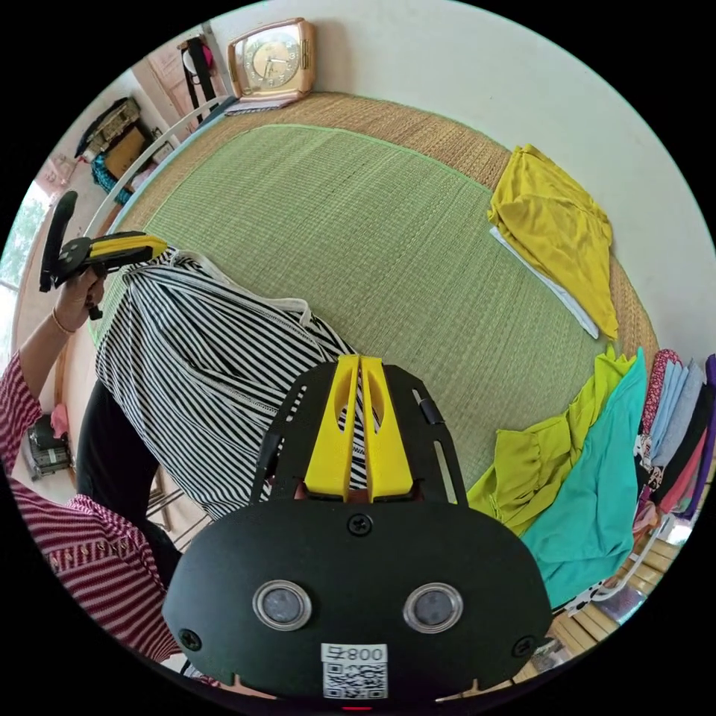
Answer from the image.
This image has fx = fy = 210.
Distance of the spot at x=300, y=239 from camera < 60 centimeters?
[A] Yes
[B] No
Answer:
A
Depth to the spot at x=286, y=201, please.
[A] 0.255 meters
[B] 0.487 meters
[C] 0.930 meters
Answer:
A
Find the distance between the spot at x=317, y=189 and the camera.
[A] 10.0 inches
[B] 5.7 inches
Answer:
A
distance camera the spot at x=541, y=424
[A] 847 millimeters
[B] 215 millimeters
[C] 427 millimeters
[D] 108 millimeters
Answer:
B
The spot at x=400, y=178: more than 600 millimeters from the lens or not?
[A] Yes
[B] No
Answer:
B
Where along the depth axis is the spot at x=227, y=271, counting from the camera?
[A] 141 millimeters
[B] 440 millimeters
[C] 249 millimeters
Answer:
C
